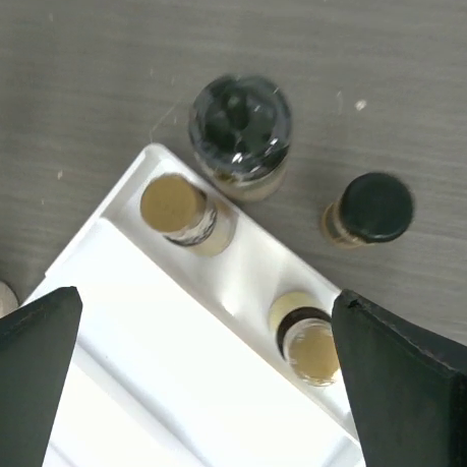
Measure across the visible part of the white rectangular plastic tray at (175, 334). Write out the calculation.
Physical size ≈ 17.6 cm
Endpoints: (161, 423), (297, 257)
Size in pixels = sqrt((297 - 161)^2 + (423 - 257)^2) = 215 px
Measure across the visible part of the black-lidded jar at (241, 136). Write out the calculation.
Physical size ≈ 6.0 cm
Endpoints: (188, 130), (289, 143)
Size in pixels = sqrt((289 - 188)^2 + (143 - 130)^2) = 102 px
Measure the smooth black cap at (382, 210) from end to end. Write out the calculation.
Physical size ≈ 4.0 cm
Endpoints: (345, 189), (408, 225)
Size in pixels = sqrt((408 - 345)^2 + (225 - 189)^2) = 73 px
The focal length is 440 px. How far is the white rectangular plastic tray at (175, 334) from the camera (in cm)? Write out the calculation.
Distance = focal length * physical size / size in pixels = 440 * 17.6 / 215 = 36.0 cm
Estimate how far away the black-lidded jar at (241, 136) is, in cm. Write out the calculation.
Distance = focal length * physical size / size in pixels = 440 * 6.0 / 102 = 25.9 cm
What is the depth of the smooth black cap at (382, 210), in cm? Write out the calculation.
Distance = focal length * physical size / size in pixels = 440 * 4.0 / 73 = 24.1 cm
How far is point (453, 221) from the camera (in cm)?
34.4
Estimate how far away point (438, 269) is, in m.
0.34
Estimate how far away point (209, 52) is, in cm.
37.6
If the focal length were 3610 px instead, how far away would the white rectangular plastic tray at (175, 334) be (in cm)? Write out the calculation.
Distance = focal length * physical size / size in pixels = 3610 * 17.6 / 215 = 295.5 cm
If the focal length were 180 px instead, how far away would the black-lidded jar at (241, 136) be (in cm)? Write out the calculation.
Distance = focal length * physical size / size in pixels = 180 * 6.0 / 102 = 10.6 cm
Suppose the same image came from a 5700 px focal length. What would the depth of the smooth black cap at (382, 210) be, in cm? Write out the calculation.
Distance = focal length * physical size / size in pixels = 5700 * 4.0 / 73 = 312.3 cm
